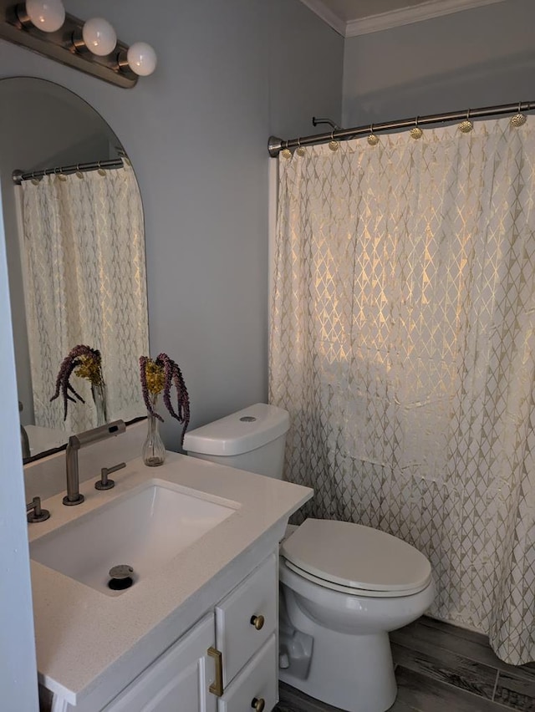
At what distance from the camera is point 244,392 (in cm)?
213

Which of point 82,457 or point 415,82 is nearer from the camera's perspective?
point 82,457

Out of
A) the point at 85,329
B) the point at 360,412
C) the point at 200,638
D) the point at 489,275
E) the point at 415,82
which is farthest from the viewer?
the point at 415,82

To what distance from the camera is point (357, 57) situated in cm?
257

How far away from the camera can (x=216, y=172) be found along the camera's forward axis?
1.84m

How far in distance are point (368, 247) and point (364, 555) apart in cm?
110

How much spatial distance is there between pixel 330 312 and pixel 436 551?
1.03 m

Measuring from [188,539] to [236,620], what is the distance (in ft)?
0.82

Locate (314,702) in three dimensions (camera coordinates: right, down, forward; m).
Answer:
(0.15, 1.13, 1.67)

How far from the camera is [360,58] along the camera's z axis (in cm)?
256

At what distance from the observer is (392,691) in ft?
5.45

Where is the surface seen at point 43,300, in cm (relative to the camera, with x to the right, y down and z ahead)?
(-56, -14, 129)

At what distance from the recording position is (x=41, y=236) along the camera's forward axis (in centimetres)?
129

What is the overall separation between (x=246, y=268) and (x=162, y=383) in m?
0.78

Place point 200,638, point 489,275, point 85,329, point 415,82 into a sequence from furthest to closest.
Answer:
1. point 415,82
2. point 489,275
3. point 85,329
4. point 200,638

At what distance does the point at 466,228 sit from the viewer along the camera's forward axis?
5.80 feet

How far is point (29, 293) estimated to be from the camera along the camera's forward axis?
1.25 metres

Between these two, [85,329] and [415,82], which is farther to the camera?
[415,82]

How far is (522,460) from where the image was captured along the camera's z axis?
1.75 m

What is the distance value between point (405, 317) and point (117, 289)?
1.05 m

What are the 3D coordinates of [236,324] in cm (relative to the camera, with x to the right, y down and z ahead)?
(-12, -12, 204)

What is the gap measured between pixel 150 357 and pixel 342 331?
82cm

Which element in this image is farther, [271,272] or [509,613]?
[271,272]
